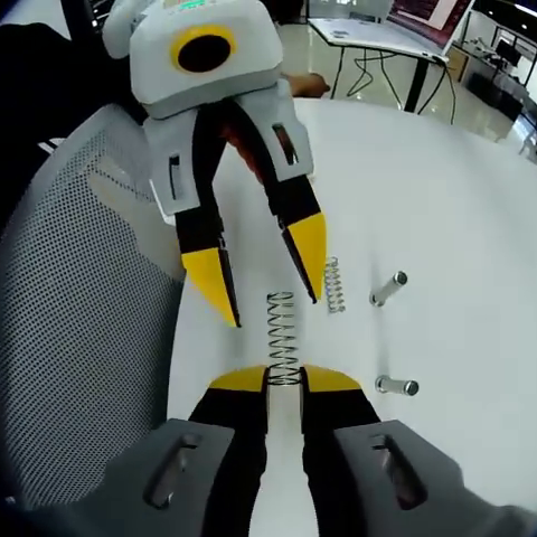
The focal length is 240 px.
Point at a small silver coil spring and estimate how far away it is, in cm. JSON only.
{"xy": [332, 280], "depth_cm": 22.8}
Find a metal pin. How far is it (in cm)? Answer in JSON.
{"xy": [397, 282], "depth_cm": 16.3}
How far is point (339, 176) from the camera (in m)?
0.290
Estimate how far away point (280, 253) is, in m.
0.246
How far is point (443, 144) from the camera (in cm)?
32.7
